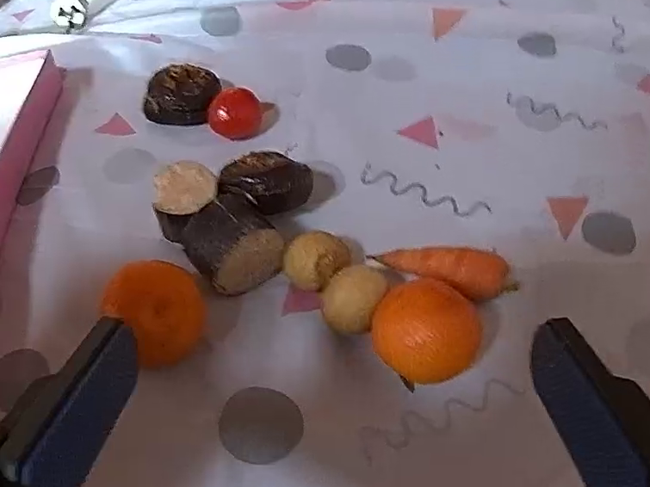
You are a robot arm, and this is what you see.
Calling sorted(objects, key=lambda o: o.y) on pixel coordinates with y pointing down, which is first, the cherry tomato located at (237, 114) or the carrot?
the cherry tomato

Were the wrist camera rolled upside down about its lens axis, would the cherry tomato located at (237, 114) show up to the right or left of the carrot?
right

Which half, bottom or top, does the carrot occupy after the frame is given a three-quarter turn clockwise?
top

